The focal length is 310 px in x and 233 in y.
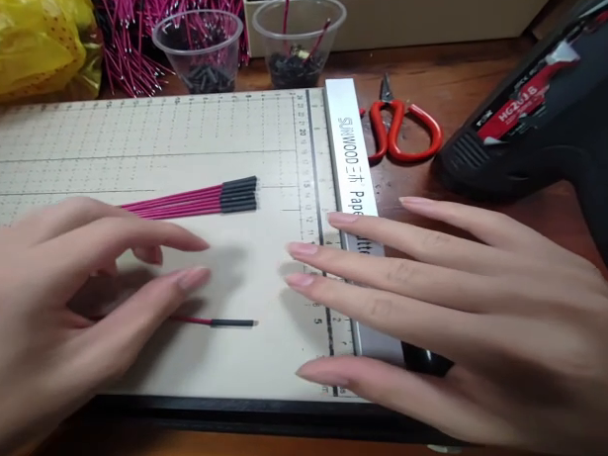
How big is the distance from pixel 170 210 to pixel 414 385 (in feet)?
0.493

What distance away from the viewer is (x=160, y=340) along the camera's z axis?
130mm

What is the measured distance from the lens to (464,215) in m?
0.143

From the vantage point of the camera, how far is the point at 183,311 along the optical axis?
0.137 m

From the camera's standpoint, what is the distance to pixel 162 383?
12.1cm

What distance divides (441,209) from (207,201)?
0.115 meters

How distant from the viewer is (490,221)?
0.452ft

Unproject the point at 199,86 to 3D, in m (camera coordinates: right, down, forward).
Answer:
(-0.088, -0.152, 0.254)

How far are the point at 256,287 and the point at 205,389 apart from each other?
0.063m

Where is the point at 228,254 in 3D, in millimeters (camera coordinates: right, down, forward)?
(-41, 19, 155)

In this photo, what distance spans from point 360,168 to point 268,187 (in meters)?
0.052

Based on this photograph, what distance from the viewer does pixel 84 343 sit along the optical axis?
0.087m

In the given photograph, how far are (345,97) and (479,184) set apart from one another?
108mm

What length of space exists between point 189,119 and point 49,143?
0.318 ft

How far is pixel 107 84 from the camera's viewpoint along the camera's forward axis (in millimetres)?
273

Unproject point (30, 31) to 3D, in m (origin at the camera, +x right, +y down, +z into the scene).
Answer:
(-0.164, -0.156, 0.171)

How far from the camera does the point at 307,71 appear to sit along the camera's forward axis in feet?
0.856

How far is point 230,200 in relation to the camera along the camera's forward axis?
0.555 ft
